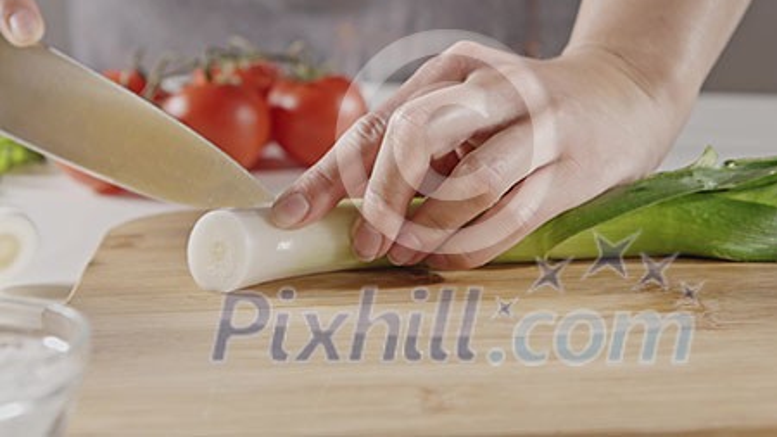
The camera is separated from the red tomato @ (225, 118) by 1.28 m.
The real-world length of the red tomato @ (225, 118) comes to approximately 0.06 m.
